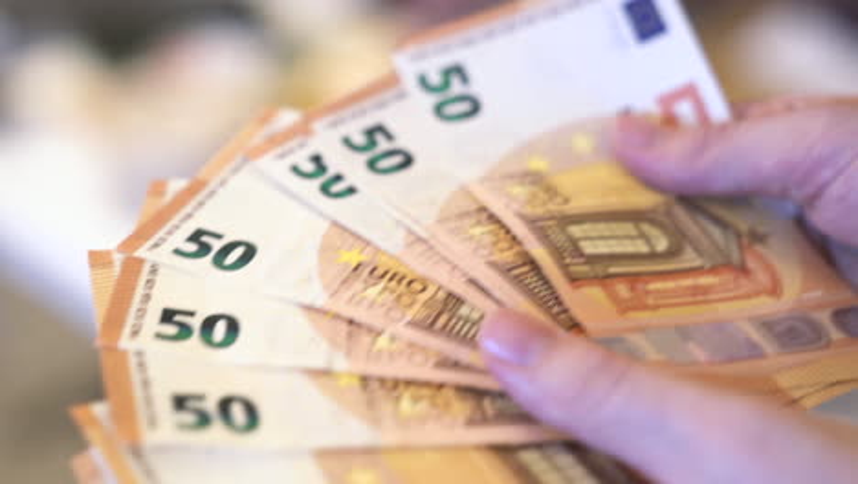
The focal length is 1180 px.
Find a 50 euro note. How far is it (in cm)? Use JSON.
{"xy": [299, 409], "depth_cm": 22.2}
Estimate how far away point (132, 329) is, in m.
0.233
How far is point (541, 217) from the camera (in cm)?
27.1
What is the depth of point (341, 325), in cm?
24.0
